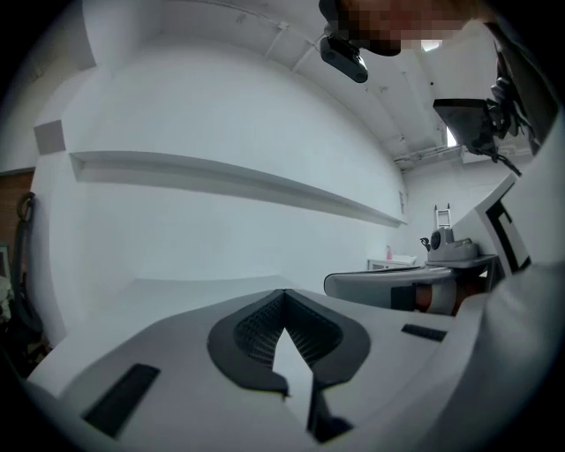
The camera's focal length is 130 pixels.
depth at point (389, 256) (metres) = 1.60
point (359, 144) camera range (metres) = 1.65
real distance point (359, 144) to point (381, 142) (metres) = 1.27
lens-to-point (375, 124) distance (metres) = 1.81
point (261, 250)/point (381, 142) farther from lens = point (381, 142)
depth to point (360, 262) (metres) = 1.70
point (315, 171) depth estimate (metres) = 1.12
